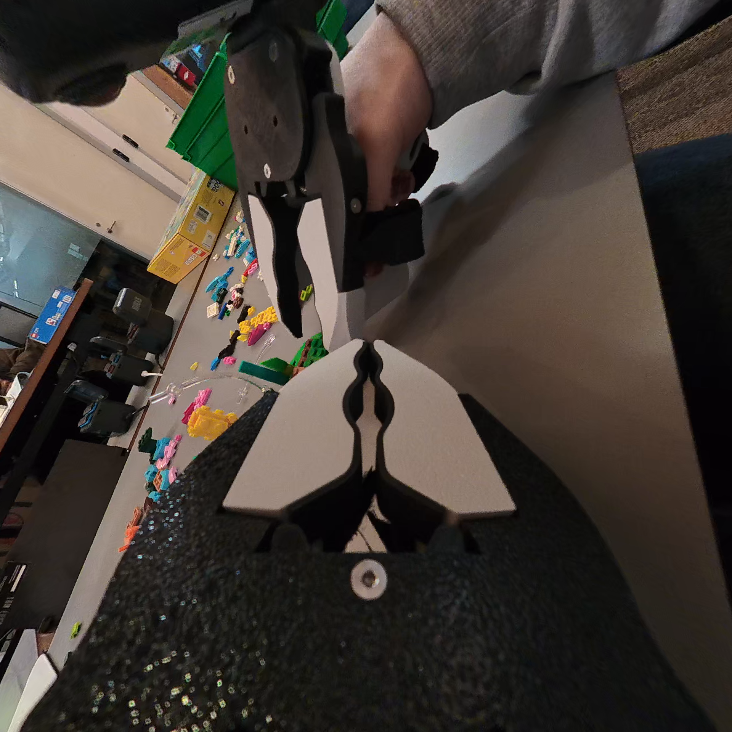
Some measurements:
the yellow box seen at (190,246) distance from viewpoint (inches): 22.3
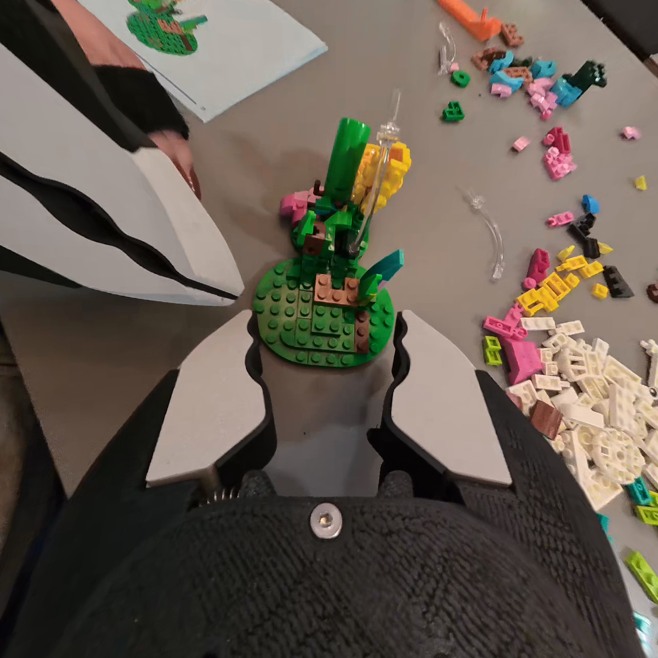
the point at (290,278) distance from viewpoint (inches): 6.1
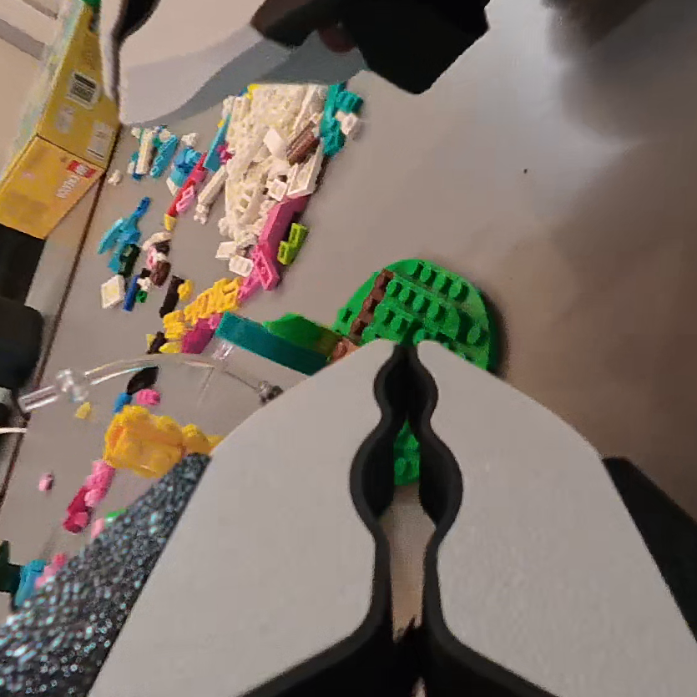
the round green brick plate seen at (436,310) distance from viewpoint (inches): 7.3
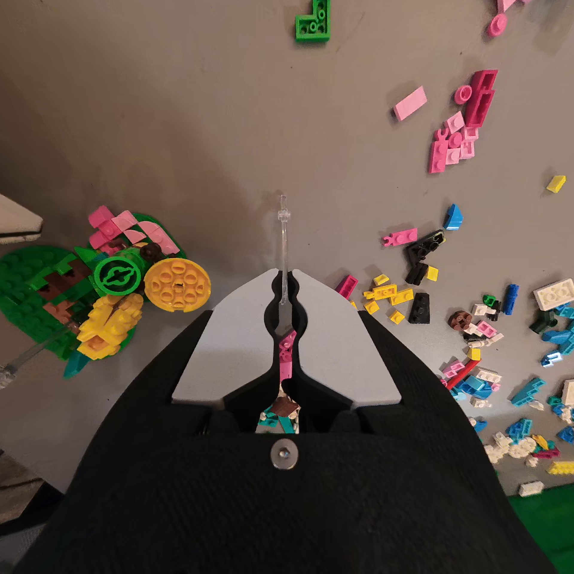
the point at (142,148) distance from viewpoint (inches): 4.9
